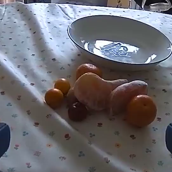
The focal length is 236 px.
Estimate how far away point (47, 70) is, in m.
0.392
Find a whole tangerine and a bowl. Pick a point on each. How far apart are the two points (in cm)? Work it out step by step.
Whole tangerine: at (141, 110), depth ≈ 29.2 cm
Bowl: at (120, 43), depth ≈ 49.5 cm
Gap in the image plane ≈ 10.8 cm
Depth gap = 49.5 - 29.2 = 20.3 cm
Straight-line distance = √(gap in the image plane² + depth gap²) = √(10.8² + 20.3²) = 23.0 cm
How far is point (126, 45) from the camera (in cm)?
48.7
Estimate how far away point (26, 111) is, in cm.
30.8
